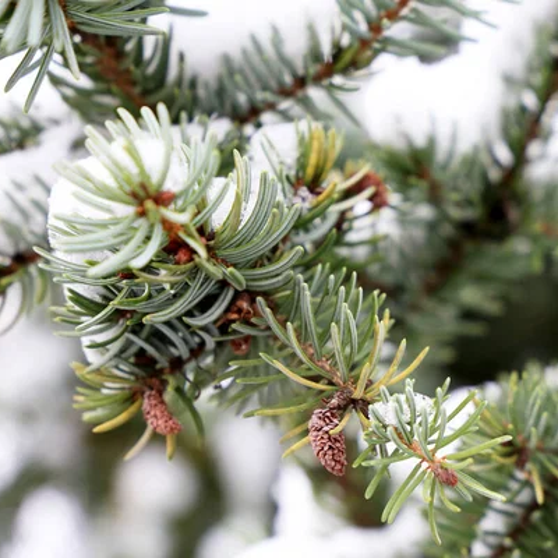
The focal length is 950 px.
Query: Distance from point [225, 50] to the small pine cone seen at [328, 441]?
A) 15.6 cm
B) 61.9 cm
C) 123.2 cm
D) 31.1 cm
Result: A
Query: Distance from point [184, 342] to point [239, 18]?
A) 12.4 cm
B) 20.0 cm
C) 7.7 cm
D) 4.8 cm
Result: A
Query: How far does the small pine cone seen at [328, 441] lie from the point of view of this shot?
A) 14.6 cm
B) 25.9 cm
C) 8.3 cm
D) 45.8 cm
Result: B
Query: Work out whether point [225, 50] or point [184, 342] is the more distant one.
A) point [184, 342]
B) point [225, 50]
Result: B
Query: How far from the camera would you say point [544, 455] is?
A) 93.7 cm
B) 31.9 cm
C) 54.6 cm
D) 18.6 cm
Result: B
Query: the depth at point [239, 18]?
A) 16.3 cm
B) 49.9 cm
C) 34.4 cm
D) 23.7 cm
Result: C
